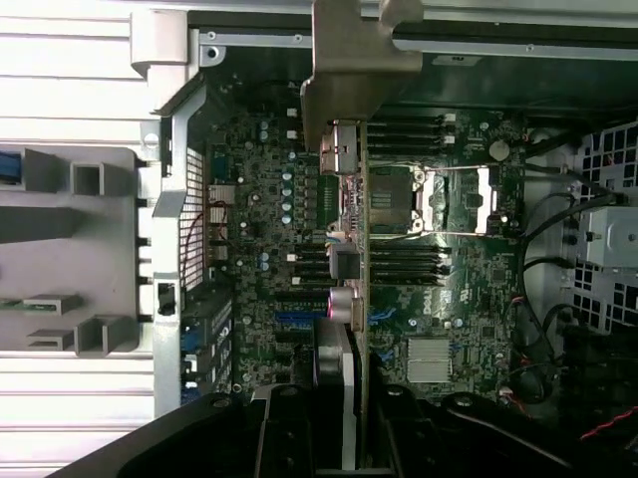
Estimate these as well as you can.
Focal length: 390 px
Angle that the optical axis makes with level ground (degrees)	87
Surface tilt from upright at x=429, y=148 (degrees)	85
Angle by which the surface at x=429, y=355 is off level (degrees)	1
